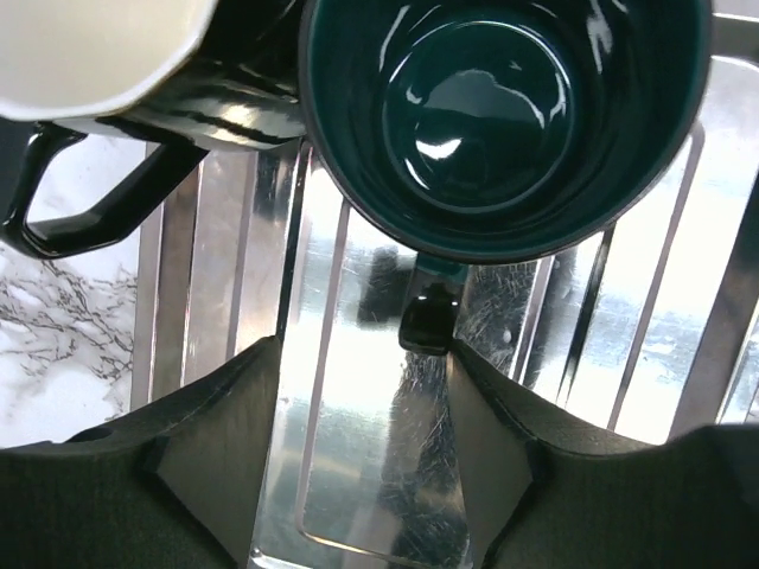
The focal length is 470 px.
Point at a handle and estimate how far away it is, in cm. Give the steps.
Location: (435, 287)
Opposite edges: (406, 300), (458, 312)
Size in the image = √((458 - 406)² + (312 - 300)²) = 53 px
Actual size ≈ 1.7 cm
Distance = focal length × actual size / size in the image = 470 × 1.7 / 53 = 15.1 cm
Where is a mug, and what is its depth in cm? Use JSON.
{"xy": [193, 77], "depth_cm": 9.1}
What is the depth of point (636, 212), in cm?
18.2
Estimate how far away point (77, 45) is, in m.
0.086
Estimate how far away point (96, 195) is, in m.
0.214
